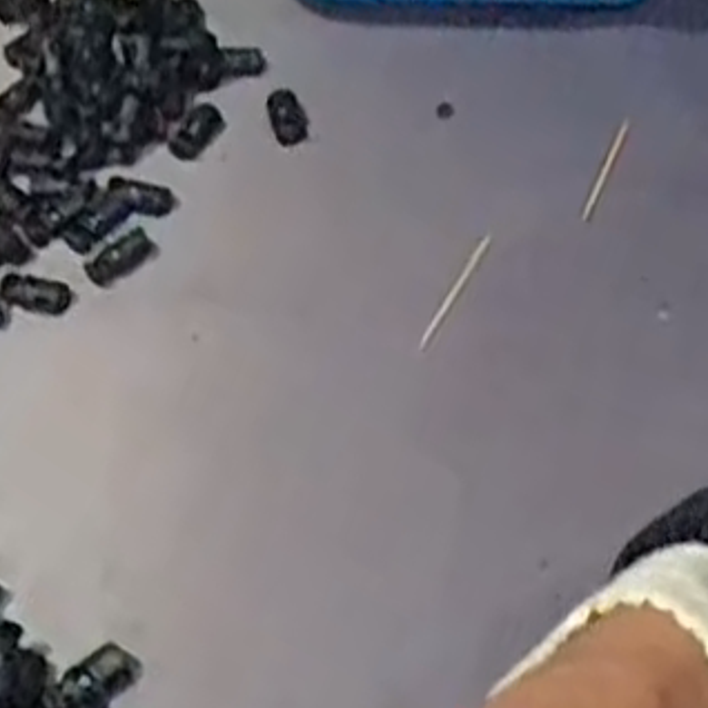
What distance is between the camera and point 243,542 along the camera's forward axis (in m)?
0.490

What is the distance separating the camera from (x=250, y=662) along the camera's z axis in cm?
45.5

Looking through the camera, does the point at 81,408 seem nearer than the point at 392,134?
Yes

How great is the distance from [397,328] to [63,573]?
0.148 meters

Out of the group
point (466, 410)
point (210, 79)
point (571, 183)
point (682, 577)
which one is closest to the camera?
point (682, 577)

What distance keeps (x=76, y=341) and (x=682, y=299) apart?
230mm

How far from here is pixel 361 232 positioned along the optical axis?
56.8 cm

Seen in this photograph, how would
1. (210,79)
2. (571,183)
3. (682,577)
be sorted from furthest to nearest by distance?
(210,79) > (571,183) > (682,577)

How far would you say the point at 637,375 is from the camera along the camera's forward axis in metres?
0.510

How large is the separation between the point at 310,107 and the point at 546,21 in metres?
0.126

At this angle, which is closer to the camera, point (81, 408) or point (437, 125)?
point (81, 408)

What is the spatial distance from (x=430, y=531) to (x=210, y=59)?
0.261 meters

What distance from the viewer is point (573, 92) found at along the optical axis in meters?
0.600

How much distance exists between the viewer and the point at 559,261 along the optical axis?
1.771ft

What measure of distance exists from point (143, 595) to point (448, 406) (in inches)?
4.85

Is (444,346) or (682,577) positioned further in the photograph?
(444,346)

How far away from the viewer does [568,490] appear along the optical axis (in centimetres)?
48.3

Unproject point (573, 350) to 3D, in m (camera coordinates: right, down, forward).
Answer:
(0.079, -0.001, 0.515)

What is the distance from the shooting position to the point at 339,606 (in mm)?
463

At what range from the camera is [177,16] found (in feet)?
2.139

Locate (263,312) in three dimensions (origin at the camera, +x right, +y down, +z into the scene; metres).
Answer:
(-0.034, -0.016, 0.552)

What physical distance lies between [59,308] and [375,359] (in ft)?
0.423

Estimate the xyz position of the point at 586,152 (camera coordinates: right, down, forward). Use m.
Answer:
(0.095, -0.082, 0.577)
